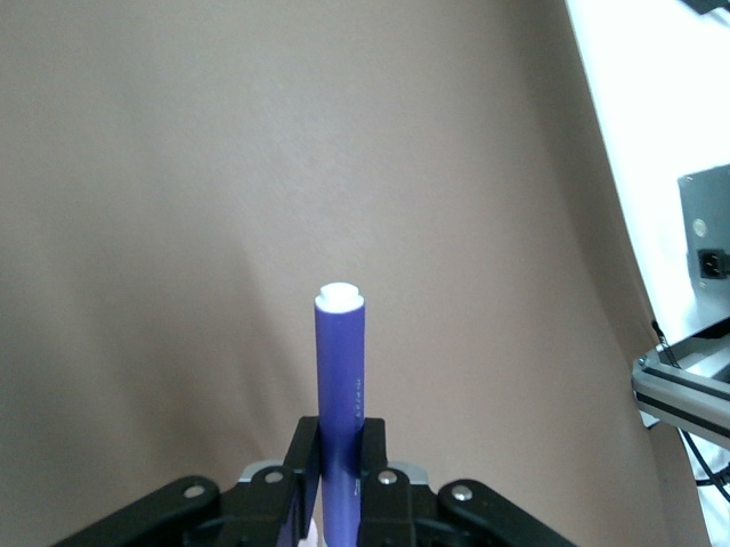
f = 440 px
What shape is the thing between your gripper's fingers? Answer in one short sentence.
It is a long, slim cylinder with a narrower stub at its top end.
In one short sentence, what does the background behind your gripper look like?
It is mostly a plain, smooth beige-brown surface, with a bright area and metal equipment along the right side.
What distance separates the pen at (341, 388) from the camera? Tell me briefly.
Roughly 5.5in from the viewpoint.
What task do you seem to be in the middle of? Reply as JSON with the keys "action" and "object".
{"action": "holding upright in the gripper", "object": "purple marker with a white end"}
